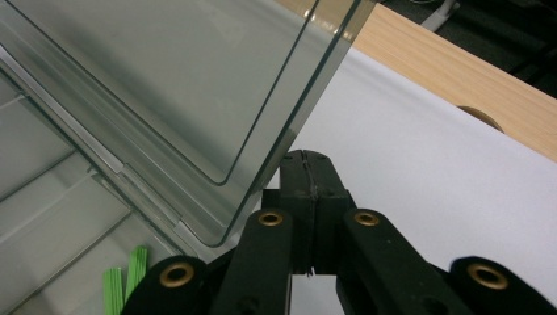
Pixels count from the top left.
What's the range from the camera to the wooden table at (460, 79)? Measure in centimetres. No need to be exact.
23cm
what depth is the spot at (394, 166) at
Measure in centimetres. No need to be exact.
16cm
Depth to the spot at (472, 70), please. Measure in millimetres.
240mm
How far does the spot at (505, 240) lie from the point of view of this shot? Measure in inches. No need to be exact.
6in
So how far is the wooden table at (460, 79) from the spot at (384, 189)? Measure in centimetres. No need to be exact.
15cm
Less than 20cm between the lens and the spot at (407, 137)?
Yep
